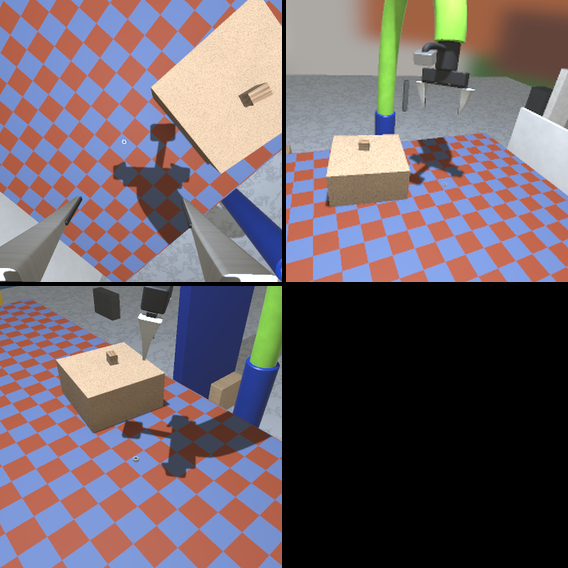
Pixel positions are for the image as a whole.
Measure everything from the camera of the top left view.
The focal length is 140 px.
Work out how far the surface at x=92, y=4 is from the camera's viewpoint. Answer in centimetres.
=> It's 29.1 cm away.
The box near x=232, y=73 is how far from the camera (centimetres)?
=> The camera is 20.7 cm from the box near x=232, y=73.
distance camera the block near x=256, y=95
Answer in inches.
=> The block near x=256, y=95 sits about 7.4 in away.
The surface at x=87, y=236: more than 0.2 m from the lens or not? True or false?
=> True
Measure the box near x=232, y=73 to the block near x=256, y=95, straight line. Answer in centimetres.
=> Best guess: 4.5 cm.
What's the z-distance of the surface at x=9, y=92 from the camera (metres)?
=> 0.343 m from the camera.
